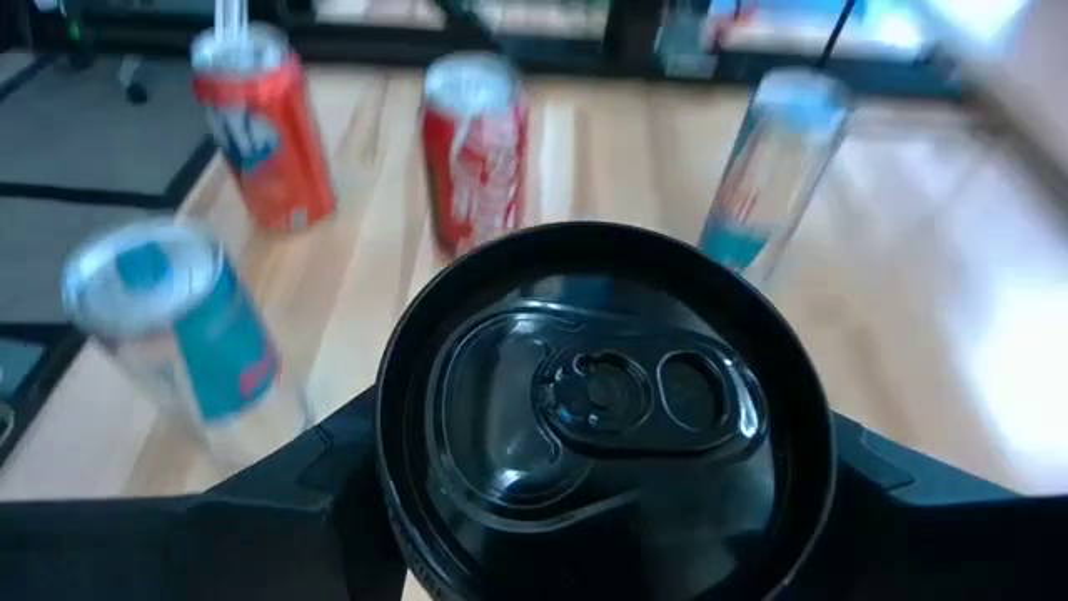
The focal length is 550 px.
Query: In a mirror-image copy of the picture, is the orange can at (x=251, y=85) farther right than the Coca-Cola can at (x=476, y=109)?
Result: yes
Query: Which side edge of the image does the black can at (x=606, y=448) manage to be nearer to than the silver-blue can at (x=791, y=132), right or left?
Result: left
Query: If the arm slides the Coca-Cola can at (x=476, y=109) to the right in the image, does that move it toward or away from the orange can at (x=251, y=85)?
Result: away from
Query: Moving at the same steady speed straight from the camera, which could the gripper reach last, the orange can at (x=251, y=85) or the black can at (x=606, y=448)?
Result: the orange can
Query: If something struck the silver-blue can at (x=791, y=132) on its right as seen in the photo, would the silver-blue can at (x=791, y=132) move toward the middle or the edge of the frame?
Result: the middle
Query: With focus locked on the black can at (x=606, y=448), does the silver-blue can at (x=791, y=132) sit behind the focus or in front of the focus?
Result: behind the focus
